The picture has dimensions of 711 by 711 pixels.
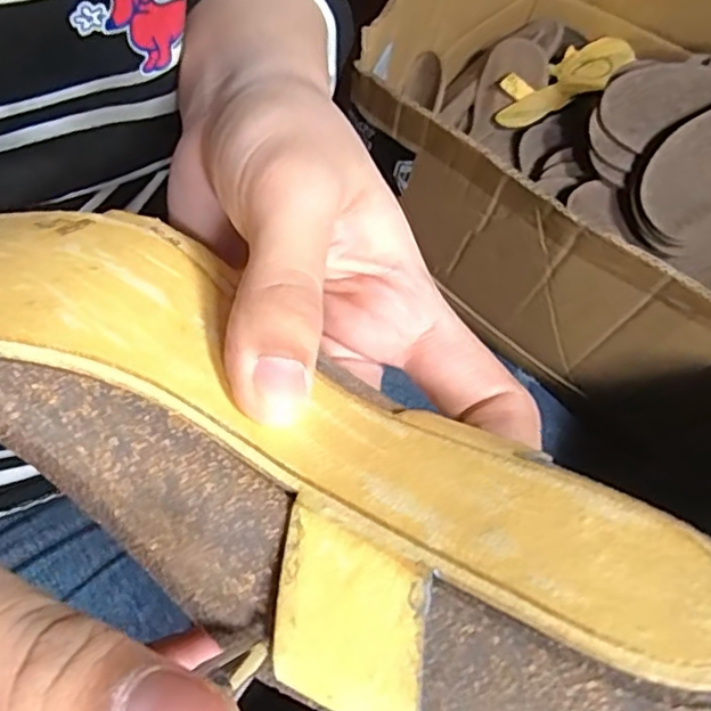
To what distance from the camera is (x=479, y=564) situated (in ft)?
0.383

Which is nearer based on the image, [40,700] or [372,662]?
[40,700]

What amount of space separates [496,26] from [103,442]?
2.811ft

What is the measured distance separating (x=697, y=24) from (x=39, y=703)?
890 mm

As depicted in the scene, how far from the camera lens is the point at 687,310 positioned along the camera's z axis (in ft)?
1.583

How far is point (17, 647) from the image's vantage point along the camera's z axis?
0.284ft

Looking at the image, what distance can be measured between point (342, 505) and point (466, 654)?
0.105 feet

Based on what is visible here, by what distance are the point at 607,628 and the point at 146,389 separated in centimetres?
9.2

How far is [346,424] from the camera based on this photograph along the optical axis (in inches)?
5.78

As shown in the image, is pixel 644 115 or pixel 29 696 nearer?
pixel 29 696

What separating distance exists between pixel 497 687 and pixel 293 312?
3.07 inches

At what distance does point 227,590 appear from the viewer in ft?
0.412

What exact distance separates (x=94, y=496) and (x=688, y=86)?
0.687 m

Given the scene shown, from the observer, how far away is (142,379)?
14.0cm

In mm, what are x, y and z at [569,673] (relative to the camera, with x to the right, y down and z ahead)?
(30, 46, 106)

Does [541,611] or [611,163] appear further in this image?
[611,163]

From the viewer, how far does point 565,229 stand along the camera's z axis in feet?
1.588

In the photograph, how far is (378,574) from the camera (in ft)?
0.386

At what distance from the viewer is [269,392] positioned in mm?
140

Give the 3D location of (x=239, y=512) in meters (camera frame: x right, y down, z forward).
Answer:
(-0.022, 0.029, 0.129)

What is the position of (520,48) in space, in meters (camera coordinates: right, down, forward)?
(0.177, -0.337, 0.782)

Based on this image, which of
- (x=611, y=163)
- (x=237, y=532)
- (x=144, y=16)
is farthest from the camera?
(x=611, y=163)

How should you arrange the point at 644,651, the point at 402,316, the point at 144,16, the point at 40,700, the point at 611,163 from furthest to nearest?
the point at 611,163 > the point at 144,16 > the point at 402,316 > the point at 644,651 > the point at 40,700
